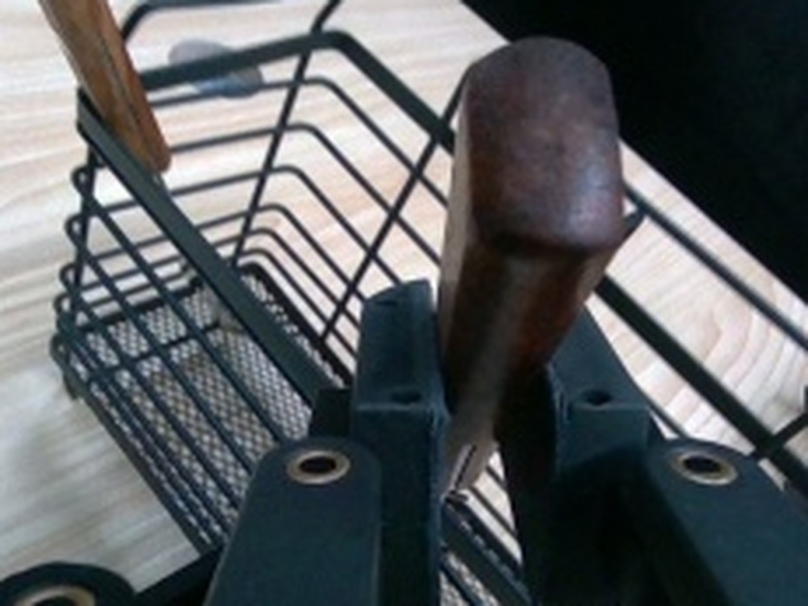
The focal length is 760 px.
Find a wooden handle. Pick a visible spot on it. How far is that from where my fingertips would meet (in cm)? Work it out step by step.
Where the fingertips would meet: pixel (460, 373), depth ≈ 11.4 cm
Wooden handle: pixel (92, 40), depth ≈ 14.1 cm
Forward = object depth - fingertip depth = 14.1 - 11.4 = 2.7 cm
Right of the fingertips ≈ -6.6 cm
Down from the fingertips ≈ -6.0 cm
Distance = √(forward² + right² + down²) = √(2.7² + (-6.6)² + (-6.0)²) = 9.3 cm
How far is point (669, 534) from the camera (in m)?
0.065
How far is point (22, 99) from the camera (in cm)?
32.7
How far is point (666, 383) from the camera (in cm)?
37.8
